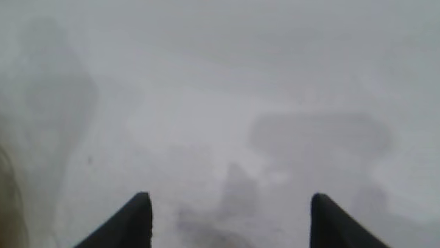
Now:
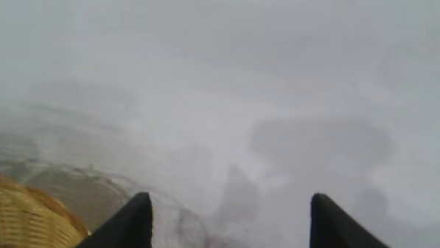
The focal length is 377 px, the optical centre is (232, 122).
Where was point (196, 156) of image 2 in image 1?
[195, 151]
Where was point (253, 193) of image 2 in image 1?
[252, 188]
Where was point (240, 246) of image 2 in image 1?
[240, 240]
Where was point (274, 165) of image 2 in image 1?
[274, 161]
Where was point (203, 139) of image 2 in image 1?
[202, 134]
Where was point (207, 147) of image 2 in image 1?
[207, 142]
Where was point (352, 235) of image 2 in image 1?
on the gripper
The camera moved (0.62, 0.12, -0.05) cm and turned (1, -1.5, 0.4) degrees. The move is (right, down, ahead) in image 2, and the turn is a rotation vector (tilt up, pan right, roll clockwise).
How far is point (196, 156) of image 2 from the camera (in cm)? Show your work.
Match in image 1: (195, 151)
Lens distortion: small
Without the rotation = (195, 151) rotated by (-1, 1.5, -0.4) degrees = (205, 158)
Disparity in x = 205 - 196 = 9 px, too small to triangulate
Depth by eye: about 24.1 cm
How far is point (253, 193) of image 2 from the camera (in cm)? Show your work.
Match in image 1: (252, 188)
Lens distortion: small
Without the rotation = (252, 188) rotated by (-1, 1.5, -0.4) degrees = (262, 195)
Disparity in x = 262 - 253 = 9 px, too small to triangulate
Depth by eye: about 22.9 cm
